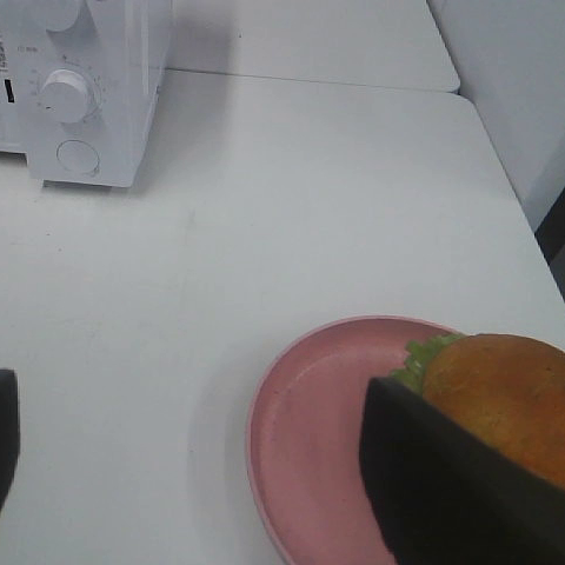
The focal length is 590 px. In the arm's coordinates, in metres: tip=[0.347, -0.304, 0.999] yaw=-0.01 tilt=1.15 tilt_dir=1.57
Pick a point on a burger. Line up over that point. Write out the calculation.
Burger: pixel (509, 401)
Going straight down, the gripper lands: below the picture
Offset right in the picture: about 0.151 m
Offset up in the picture: about 0.090 m
Picture right, in the arm's axes = (cos(yaw), sin(yaw)) = (cos(-0.01), sin(-0.01)) = (1.000, -0.010)
Picture up, in the arm's axes = (-sin(yaw), cos(yaw)) = (0.010, 1.000)
Move = offset right * picture right + offset up * picture up = 0.151 * (1.000, -0.010) + 0.090 * (0.010, 1.000) = (0.152, 0.088) m
New position = tip + move = (0.347, -0.304) + (0.152, 0.088) = (0.499, -0.216) m
Distance to move = sqrt(0.152^2 + 0.088^2) = 0.176 m
Lined up to begin with (within 0.02 m)? 0.176 >= 0.02, so no
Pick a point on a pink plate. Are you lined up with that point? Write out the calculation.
Pink plate: pixel (326, 437)
Going straight down, the gripper lands: below the picture
Offset right in the picture: about 0.083 m
Offset up in the picture: about 0.121 m
Picture right, in the arm's axes = (cos(yaw), sin(yaw)) = (cos(-0.01), sin(-0.01)) = (1.000, -0.010)
Picture up, in the arm's axes = (-sin(yaw), cos(yaw)) = (0.010, 1.000)
Move = offset right * picture right + offset up * picture up = 0.083 * (1.000, -0.010) + 0.121 * (0.010, 1.000) = (0.084, 0.120) m
New position = tip + move = (0.347, -0.304) + (0.084, 0.120) = (0.431, -0.184) m
Distance to move = sqrt(0.084^2 + 0.120^2) = 0.146 m
Lined up (within 0.02 m)? 0.146 >= 0.02, so no
